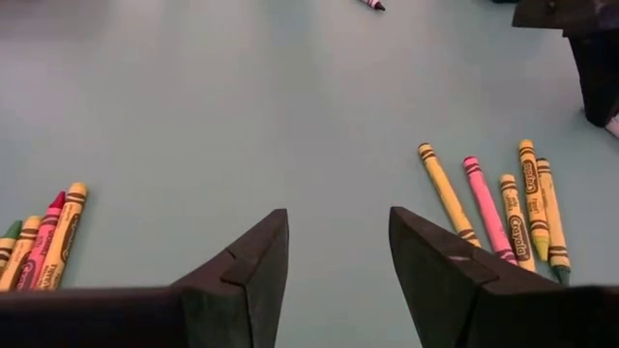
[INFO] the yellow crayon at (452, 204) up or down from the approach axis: down
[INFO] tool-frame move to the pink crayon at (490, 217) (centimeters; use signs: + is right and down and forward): [10.0, 3.6, 7.1]
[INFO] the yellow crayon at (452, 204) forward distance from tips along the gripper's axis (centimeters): 7.7
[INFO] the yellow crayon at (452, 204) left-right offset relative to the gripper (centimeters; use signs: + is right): 7.8
